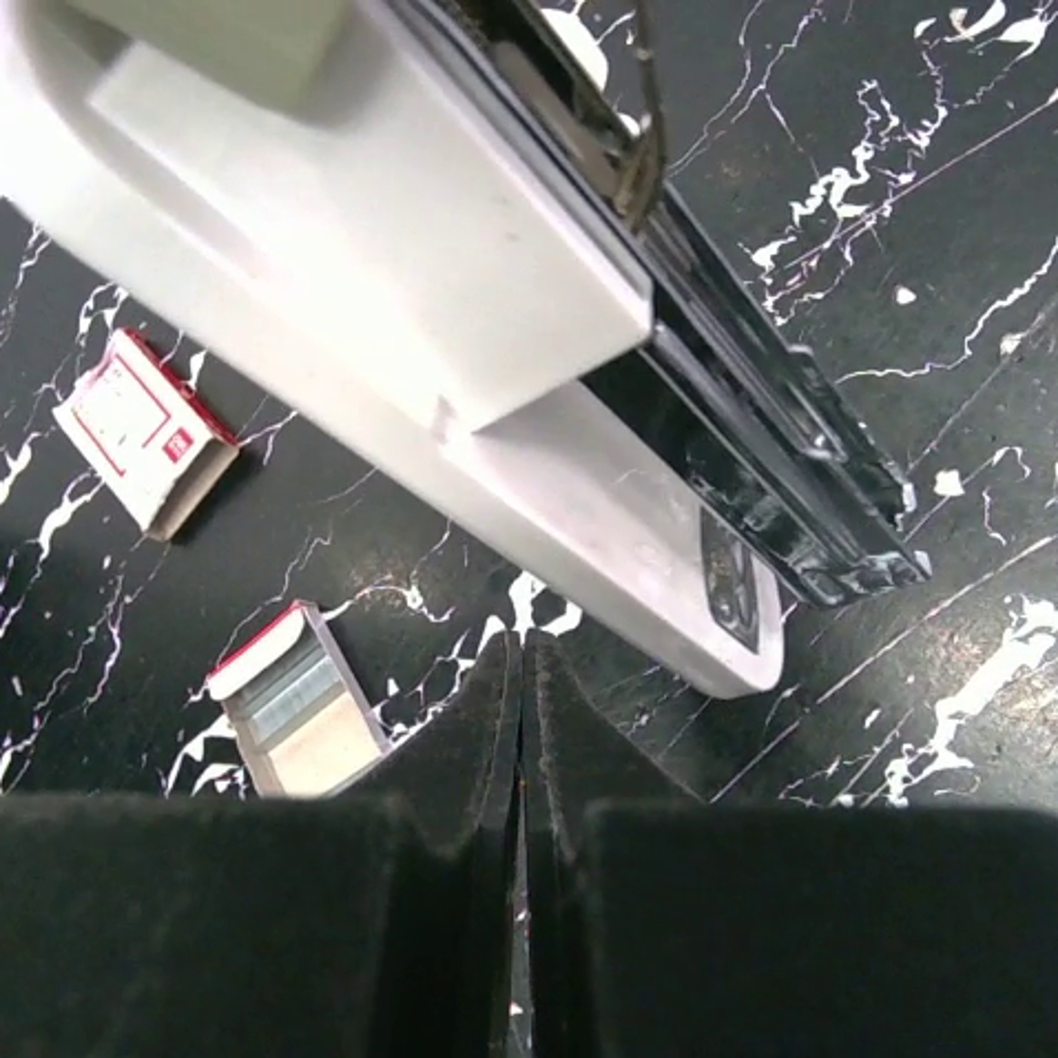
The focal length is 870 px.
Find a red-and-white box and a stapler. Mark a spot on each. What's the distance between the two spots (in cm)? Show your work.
Red-and-white box: pixel (140, 426), depth ≈ 28.2 cm
Stapler: pixel (386, 200), depth ≈ 5.7 cm
Offset across the image ≈ 11.9 cm
Depth offset = 28.2 − 5.7 = 22.5 cm
Straight-line distance = √(offset across the image² + depth offset²) = √(11.9² + 22.5²) = 25.5 cm
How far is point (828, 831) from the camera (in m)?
0.033
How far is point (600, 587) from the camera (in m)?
0.088
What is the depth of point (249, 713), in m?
0.249
